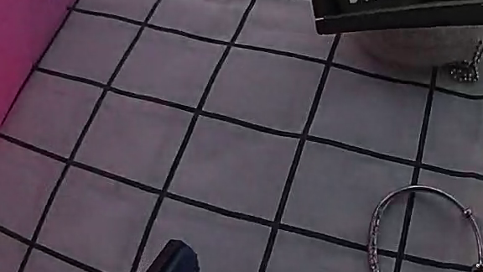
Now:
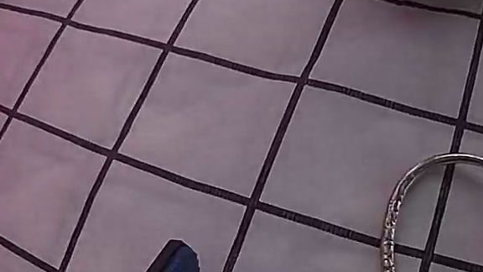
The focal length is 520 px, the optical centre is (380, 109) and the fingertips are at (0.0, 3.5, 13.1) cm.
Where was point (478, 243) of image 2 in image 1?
[434, 246]
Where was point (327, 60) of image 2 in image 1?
[320, 120]
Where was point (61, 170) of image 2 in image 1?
[121, 206]
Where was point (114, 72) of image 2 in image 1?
[156, 130]
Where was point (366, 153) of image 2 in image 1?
[354, 187]
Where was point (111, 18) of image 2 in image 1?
[146, 86]
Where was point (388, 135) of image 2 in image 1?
[368, 174]
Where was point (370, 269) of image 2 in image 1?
[361, 267]
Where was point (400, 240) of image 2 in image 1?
[381, 246]
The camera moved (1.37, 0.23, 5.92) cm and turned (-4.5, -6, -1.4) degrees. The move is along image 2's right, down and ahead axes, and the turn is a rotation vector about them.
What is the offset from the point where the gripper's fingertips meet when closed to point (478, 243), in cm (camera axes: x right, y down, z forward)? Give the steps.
Same point in image 1: (434, 246)
Lens distortion: small
With the camera's turn undone = (434, 246) rotated by (4.5, 6, 1.4) degrees = (486, 207)
Disparity in y = 207 − 243 = -36 px
Pixels from centre = 207 − 109 = 98 px
Depth = (focal length × move down − pixels from centre × move ahead) / disparity = (520 × 0.23 − 98 × 5.92) / (-36) = (119.6 − 580.16) / (-36) = -460.56 / (-36) = 12.8 cm
Right of the camera = (x − centre x) × depth / focal length = (478 − 380) × 12.8 / 520 = 2.4 cm
Down from the camera = (y − centre y) × depth / focal length = (243 − 109) × 12.8 / 520 = 3.3 cm
From the fingertips = (right, down, depth) − fingertips = (2.4, 3.3, 12.8) − (0.0, 3.5, 13.1) = (2.4, -0.2, -0.3) cm
Would closing now pinch that exact spot? maybe
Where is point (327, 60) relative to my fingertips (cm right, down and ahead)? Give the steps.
Same point in image 1: (320, 120)
Lens distortion: small
With the camera's turn undone = (320, 120) rotated by (4.5, 6, 1.4) degrees = (375, 78)
Disparity in x = 375 − 327 = 48 px
Pixels from centre = 375 − 380 = -5 px
Depth = (focal length × move right − pixels from centre × move ahead) / disparity = (520 × 1.37 − (-5) × 5.92) / 48 = (712.4 − (-29.6)) / 48 = 742 / 48 = 15.5 cm
Right of the camera = (x − centre x) × depth / focal length = (327 − 380) × 15.5 / 520 = -1.6 cm
Down from the camera = (y − centre y) × depth / focal length = (60 − 109) × 15.5 / 520 = -1.5 cm
From the fingertips = (right, down, depth) − fingertips = (-1.6, -1.5, 15.5) − (0.0, 3.5, 13.1) = (-1.6, -5.0, 2.4) cm
Would closing now pinch that exact spot? no
